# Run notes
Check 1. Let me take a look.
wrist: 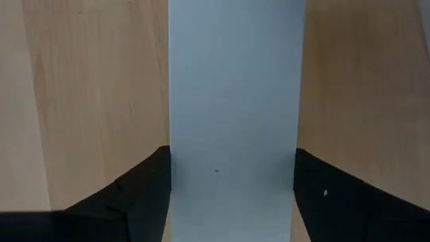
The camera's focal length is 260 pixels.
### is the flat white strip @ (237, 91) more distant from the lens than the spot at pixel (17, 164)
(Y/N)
N

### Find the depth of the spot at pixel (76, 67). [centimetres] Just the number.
16.2

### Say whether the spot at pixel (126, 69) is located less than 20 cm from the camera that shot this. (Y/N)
Y

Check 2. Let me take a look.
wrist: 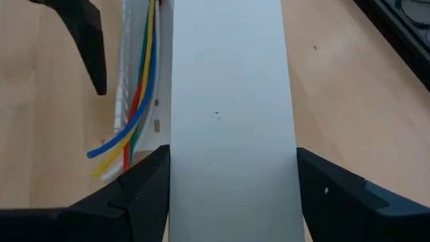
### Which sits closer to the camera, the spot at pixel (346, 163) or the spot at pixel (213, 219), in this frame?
spot at pixel (213, 219)

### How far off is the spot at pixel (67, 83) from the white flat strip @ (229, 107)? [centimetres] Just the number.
22.5

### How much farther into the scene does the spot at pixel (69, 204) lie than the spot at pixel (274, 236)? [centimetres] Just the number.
10.4

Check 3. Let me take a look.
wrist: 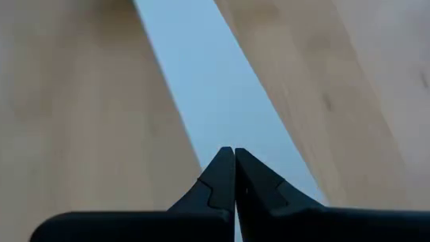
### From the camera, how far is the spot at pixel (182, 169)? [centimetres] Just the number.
20.5

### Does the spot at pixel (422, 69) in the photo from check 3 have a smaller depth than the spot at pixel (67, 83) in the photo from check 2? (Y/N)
Y

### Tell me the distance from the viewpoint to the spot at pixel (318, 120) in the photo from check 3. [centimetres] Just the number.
20.9

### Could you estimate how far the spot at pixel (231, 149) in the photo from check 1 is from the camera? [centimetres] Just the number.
10.2

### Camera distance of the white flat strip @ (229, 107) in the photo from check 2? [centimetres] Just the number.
10.1

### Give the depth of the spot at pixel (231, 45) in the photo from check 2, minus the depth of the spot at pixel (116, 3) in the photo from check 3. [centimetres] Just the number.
-17.6

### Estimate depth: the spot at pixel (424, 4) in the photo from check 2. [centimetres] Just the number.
173.3

